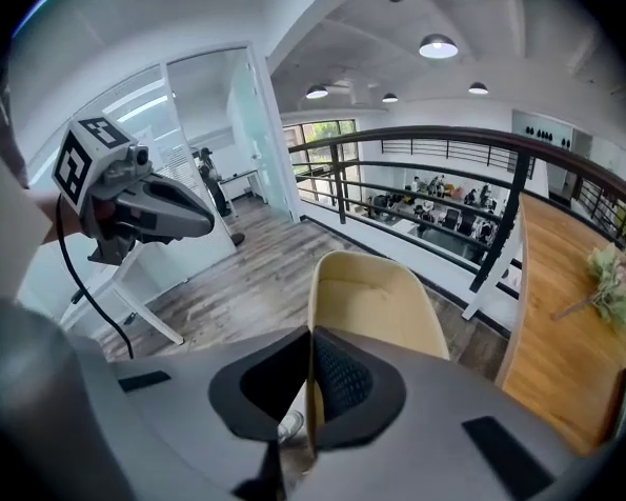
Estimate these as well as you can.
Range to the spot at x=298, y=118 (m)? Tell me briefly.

About 3.74 meters from the camera.

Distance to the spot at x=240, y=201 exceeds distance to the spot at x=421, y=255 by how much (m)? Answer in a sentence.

It's 2.95 meters farther away.

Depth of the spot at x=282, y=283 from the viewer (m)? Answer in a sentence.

The depth is 1.30 meters.

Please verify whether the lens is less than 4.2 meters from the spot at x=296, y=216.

yes

